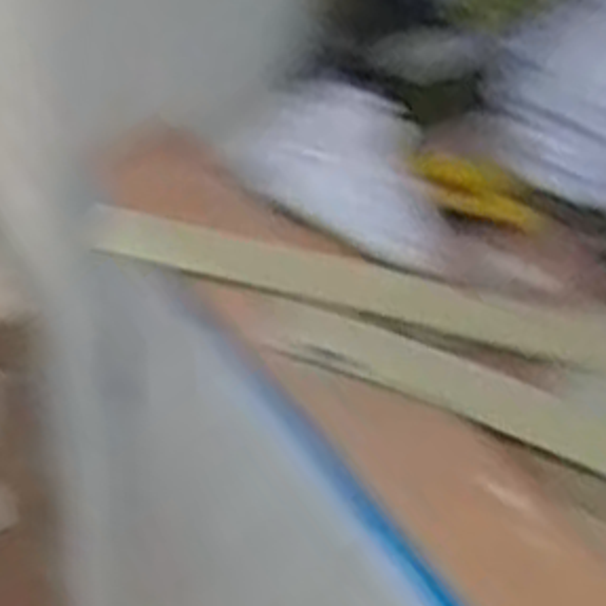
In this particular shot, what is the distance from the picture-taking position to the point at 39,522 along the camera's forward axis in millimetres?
1321

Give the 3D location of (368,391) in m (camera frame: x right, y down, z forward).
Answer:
(0.042, 0.058, 0.884)

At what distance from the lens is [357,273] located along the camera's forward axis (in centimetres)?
94.7

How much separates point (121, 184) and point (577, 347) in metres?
0.340

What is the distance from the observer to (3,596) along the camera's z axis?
54.63 inches

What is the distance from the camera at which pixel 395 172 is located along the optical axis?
0.974 meters

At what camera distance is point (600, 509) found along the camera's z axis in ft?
2.775

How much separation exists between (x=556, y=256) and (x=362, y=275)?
0.453 ft

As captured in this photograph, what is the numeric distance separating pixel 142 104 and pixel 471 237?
9.91 inches

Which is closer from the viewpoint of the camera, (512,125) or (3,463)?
(512,125)

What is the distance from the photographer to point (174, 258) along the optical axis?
36.36 inches

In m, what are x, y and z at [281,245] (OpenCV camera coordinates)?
(-0.015, -0.039, 0.955)

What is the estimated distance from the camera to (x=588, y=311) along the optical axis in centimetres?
95.5

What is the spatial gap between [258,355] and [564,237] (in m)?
0.243

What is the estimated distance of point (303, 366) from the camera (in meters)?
0.884

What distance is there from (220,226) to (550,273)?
0.231 meters

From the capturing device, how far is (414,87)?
98.3 centimetres

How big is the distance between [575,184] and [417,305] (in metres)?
0.149

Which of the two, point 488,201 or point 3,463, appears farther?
point 3,463

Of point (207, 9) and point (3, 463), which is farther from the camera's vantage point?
point (3, 463)

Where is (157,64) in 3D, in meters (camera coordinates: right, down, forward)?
(-0.104, -0.168, 0.971)
